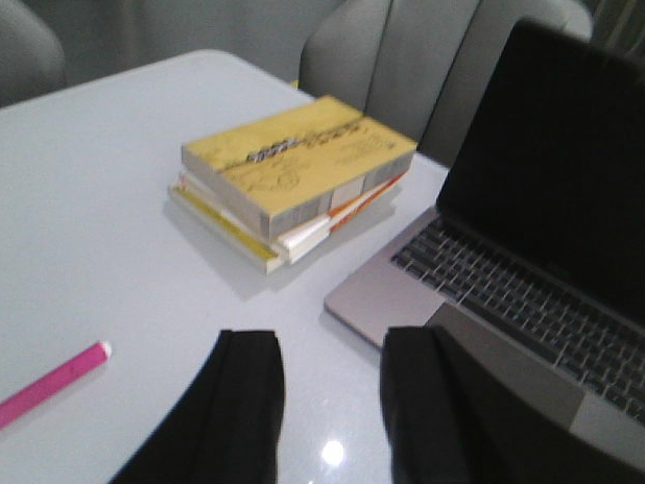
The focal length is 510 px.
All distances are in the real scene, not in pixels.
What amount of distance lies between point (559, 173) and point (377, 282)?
209 mm

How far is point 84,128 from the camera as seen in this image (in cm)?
62.9

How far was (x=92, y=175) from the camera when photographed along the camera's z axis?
56.5 cm

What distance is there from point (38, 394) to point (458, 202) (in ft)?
1.435

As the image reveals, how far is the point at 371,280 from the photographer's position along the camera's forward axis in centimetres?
49.4

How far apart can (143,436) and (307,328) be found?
0.155 meters

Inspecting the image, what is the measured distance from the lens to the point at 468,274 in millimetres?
518

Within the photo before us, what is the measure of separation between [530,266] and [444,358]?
484mm

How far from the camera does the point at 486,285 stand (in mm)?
512

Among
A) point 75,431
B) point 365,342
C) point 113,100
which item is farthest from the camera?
point 113,100

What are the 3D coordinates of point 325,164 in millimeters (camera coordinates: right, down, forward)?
(3, -79, 521)

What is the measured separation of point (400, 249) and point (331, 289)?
0.296ft

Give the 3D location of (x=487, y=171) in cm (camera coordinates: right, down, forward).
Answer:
(17.6, -7.5, 54.7)

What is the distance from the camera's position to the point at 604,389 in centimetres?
43.9

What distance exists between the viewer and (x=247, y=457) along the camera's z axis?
0.074 m

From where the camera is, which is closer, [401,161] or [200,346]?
[200,346]

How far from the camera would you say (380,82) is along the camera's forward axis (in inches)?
37.39

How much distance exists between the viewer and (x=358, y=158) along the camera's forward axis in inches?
21.11

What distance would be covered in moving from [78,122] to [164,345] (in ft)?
1.187

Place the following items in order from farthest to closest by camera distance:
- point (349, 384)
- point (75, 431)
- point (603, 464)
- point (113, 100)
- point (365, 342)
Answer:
point (113, 100) > point (365, 342) > point (349, 384) > point (75, 431) > point (603, 464)

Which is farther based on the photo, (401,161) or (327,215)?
(401,161)

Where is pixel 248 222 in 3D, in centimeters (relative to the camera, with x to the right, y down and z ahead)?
(-7.0, -1.8, 48.6)

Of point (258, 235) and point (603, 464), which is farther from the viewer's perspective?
point (258, 235)
